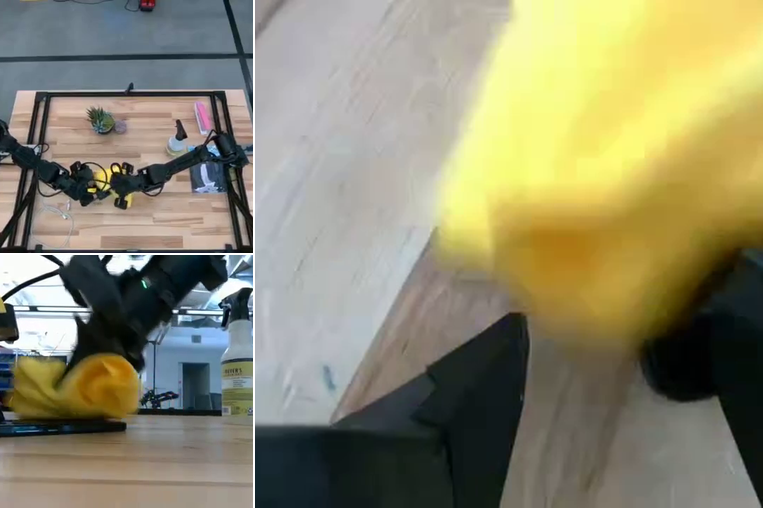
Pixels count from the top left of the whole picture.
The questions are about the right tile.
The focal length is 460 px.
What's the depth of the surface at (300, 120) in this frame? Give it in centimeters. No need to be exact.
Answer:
The z-distance from the camera to the surface at (300, 120) is 14 centimeters.
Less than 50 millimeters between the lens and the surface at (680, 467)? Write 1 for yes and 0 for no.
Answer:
0
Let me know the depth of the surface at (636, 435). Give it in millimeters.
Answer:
The distance from the camera to the surface at (636, 435) is 111 millimeters.
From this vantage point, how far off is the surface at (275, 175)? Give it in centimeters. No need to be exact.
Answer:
The surface at (275, 175) is at a depth of 14 centimeters.
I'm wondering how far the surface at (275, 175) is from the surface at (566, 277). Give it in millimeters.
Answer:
In the real scene, the surface at (566, 277) and the surface at (275, 175) are separated by 92 millimeters, point to point.
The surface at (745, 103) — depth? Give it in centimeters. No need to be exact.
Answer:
Along the camera's viewing axis, the surface at (745, 103) is 7 centimeters out.
